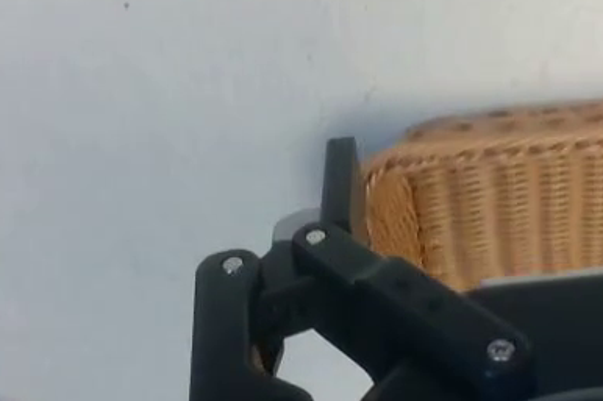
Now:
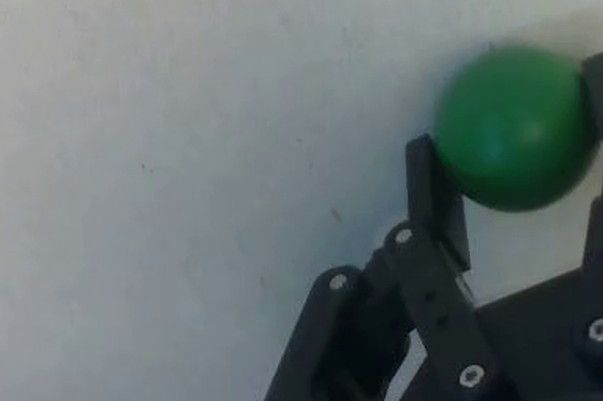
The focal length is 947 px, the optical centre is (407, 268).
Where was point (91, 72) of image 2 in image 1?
out of view
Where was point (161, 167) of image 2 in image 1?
out of view
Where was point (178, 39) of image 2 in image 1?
out of view
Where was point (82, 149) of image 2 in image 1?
out of view
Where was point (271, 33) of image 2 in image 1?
out of view
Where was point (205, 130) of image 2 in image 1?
out of view
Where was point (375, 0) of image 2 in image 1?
out of view
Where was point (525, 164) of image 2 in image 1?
out of view
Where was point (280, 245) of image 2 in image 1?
out of view
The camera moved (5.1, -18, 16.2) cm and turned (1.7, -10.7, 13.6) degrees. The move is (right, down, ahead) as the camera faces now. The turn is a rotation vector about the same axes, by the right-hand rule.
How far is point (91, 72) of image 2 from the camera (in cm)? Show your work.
In image 1: out of view, so can't triangulate
Depth by eye: about 26.0 cm
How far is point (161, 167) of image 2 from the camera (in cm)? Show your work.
In image 1: out of view, so can't triangulate
Depth by eye: about 28.0 cm
